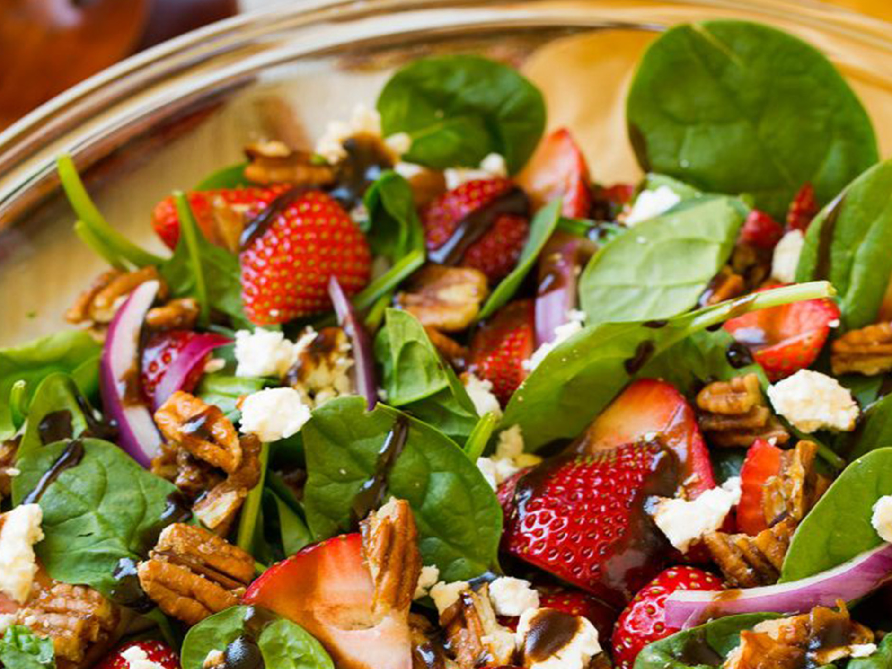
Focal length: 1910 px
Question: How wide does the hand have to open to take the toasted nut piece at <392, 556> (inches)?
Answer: roughly 0.5 inches

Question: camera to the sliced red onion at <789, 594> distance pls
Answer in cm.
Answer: roughly 39.0 centimeters

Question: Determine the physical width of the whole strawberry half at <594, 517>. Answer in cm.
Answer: roughly 3.4 centimeters

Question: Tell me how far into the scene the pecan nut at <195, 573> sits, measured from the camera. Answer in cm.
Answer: roughly 40.2 centimeters

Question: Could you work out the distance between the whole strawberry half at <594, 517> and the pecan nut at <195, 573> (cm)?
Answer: roughly 8.5 centimeters

